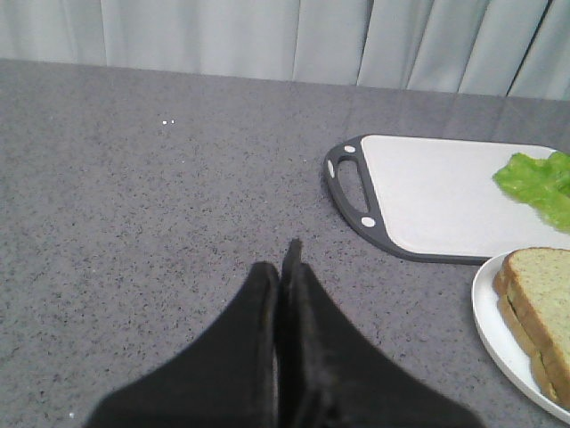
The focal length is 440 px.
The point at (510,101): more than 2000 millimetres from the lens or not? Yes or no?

No

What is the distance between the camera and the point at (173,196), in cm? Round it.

49

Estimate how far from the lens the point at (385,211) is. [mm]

490

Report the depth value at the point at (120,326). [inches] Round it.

14

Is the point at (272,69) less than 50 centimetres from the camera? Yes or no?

No

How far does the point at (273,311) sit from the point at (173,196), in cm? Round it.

40

